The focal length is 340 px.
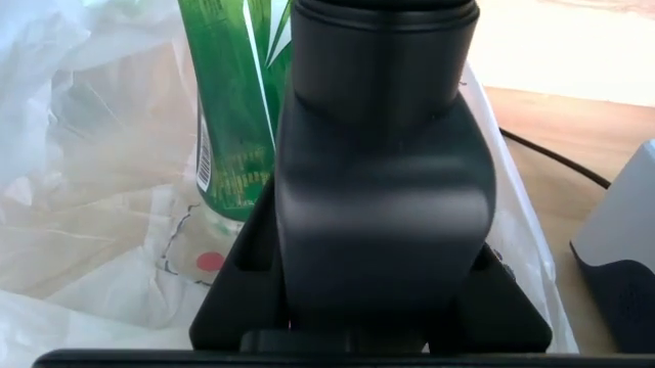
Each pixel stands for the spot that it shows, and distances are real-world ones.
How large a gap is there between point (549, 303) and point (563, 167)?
0.655 feet

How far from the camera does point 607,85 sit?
412mm

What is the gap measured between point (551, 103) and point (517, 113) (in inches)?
2.50

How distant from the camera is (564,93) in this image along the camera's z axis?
42.8 cm

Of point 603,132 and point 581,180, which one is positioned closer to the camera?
point 581,180

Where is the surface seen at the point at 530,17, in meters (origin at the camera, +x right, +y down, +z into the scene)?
(0.239, -0.195, 0.391)

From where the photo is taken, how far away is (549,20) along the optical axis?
38.9 cm

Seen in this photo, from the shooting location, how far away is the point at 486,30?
0.408 meters

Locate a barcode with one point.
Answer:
(205,164)

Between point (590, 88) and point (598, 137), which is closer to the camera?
point (598, 137)

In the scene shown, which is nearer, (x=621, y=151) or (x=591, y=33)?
(x=621, y=151)

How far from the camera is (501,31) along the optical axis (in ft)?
1.331

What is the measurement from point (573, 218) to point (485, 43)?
0.928 feet

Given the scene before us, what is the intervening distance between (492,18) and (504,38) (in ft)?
0.092

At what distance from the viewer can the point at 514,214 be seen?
14.9 centimetres

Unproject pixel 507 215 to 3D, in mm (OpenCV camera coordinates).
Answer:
(82, 14, 152)

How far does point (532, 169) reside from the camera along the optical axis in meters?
0.267

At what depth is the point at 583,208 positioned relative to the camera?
0.747 feet
